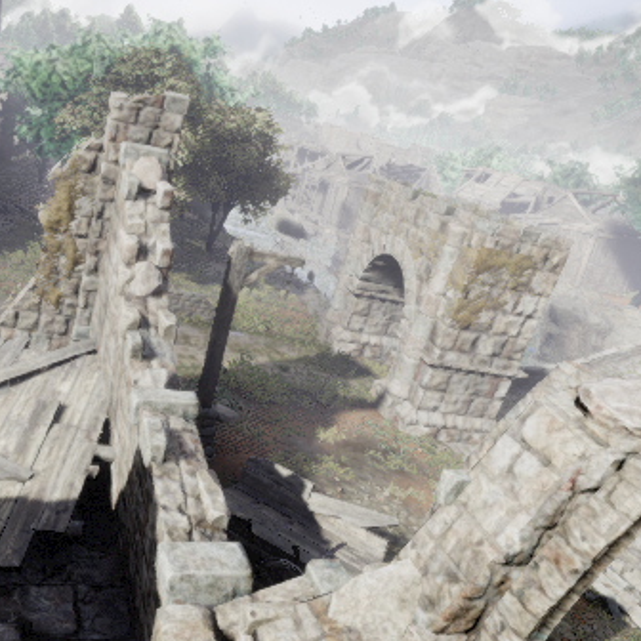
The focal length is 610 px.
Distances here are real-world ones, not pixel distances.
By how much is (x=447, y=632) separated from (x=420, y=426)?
545 inches

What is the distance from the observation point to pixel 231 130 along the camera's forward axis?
25.3m

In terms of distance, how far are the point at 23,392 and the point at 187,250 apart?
24084 millimetres

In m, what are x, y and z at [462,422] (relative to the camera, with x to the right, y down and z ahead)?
(3.83, 2.88, 17.86)

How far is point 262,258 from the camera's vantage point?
1191 centimetres

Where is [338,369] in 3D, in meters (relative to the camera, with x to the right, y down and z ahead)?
(0.46, 1.58, 19.95)

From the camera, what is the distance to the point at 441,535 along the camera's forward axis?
13.0 ft

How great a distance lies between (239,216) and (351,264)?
54.8 metres

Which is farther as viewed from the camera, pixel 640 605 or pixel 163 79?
pixel 163 79

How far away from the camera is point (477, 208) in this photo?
20.2 meters

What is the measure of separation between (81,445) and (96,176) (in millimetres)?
5275

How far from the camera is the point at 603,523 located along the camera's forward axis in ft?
11.6

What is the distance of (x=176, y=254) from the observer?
29683 mm

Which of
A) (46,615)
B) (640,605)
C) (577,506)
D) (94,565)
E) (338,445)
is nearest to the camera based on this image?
(577,506)

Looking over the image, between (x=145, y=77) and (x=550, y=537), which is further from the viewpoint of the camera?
(x=145, y=77)

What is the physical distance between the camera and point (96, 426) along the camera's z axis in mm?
8917

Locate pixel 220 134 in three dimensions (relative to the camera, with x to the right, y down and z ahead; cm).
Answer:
(-412, -742, 2433)

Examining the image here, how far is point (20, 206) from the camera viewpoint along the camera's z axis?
3245 cm

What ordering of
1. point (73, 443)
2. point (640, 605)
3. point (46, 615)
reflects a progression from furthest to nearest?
point (640, 605), point (73, 443), point (46, 615)

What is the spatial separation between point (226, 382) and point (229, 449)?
10.2 feet

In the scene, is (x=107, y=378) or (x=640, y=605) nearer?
(x=107, y=378)

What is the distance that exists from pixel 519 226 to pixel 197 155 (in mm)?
14327

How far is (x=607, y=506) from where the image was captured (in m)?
3.56
